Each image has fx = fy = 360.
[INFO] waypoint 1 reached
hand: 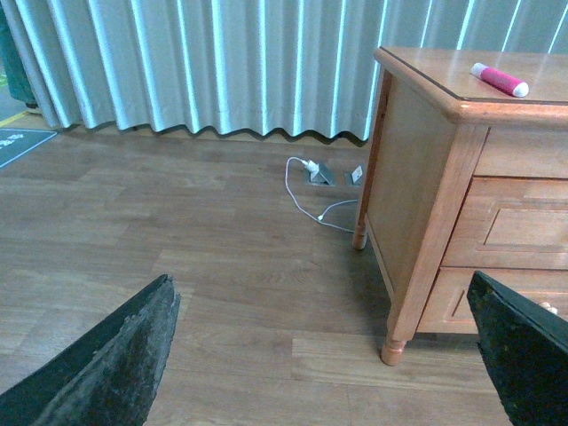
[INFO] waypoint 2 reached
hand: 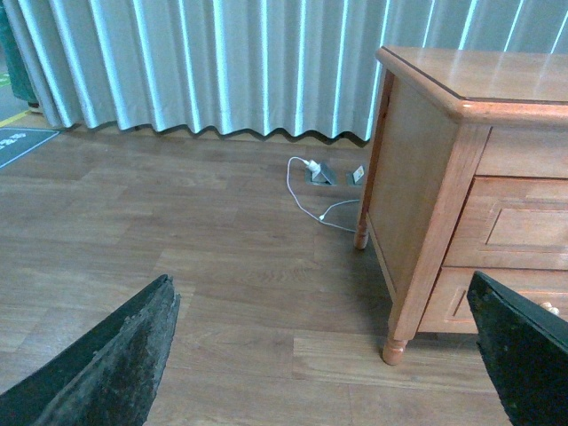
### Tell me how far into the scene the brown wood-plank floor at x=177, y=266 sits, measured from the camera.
Looks like 93 centimetres.

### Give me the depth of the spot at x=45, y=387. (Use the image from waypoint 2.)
It's roughly 6 centimetres from the lens.

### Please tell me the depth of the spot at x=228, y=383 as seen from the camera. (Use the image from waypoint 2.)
It's about 66 centimetres away.

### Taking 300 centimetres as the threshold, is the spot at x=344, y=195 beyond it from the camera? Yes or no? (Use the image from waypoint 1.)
no

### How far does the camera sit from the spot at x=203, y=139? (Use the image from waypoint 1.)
Maybe 169 centimetres.

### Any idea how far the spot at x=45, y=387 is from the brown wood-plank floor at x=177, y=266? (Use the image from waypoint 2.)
Estimated: 91 centimetres.

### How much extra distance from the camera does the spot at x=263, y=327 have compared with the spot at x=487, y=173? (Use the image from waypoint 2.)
Roughly 33 centimetres farther from the camera.

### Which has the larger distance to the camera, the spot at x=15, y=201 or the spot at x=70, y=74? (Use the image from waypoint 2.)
The spot at x=70, y=74.

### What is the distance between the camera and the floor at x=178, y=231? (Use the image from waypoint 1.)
Approximately 106 centimetres.

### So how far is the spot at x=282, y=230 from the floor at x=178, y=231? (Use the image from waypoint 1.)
Estimated: 31 centimetres.

